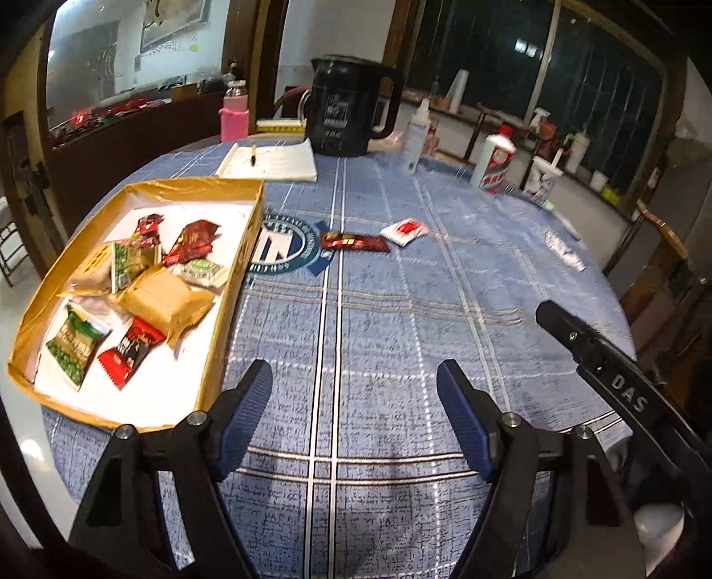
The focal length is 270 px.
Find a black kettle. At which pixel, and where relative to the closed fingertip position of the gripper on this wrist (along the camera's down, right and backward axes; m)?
(349, 113), offset (-0.407, -0.006, -0.348)

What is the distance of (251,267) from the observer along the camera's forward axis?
0.864 feet

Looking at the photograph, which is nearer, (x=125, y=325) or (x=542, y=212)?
(x=125, y=325)

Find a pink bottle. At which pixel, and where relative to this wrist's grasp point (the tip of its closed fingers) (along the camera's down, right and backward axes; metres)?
(234,116), offset (-0.499, -0.311, -0.428)

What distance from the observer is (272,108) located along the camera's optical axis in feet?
4.93

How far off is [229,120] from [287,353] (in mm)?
679

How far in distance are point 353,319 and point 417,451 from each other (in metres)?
0.12

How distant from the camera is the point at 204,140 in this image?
2.143 ft

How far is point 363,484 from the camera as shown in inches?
5.73

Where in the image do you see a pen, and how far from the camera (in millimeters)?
[253, 159], 449 millimeters

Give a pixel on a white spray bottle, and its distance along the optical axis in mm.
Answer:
[416, 136], 482 mm

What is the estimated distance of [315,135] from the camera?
1.698ft

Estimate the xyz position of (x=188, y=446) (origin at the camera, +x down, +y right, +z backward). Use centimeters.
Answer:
(4.2, -4.6, -5.7)

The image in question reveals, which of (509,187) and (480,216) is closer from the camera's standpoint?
(480,216)

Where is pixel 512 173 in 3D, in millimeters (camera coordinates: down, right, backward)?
(-681, 900, -1248)

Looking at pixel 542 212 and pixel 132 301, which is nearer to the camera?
pixel 132 301

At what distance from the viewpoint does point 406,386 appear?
0.20 m

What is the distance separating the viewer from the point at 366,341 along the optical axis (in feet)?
0.74

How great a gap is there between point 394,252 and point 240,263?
0.18 meters

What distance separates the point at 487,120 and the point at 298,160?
1.30m

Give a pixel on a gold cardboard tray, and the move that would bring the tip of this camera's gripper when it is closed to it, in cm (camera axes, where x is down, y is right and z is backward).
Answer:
(231, 284), offset (-4.1, -9.2, -6.2)

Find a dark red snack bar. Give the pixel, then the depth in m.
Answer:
(354, 242), 0.311 m

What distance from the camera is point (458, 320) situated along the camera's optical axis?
0.26 metres
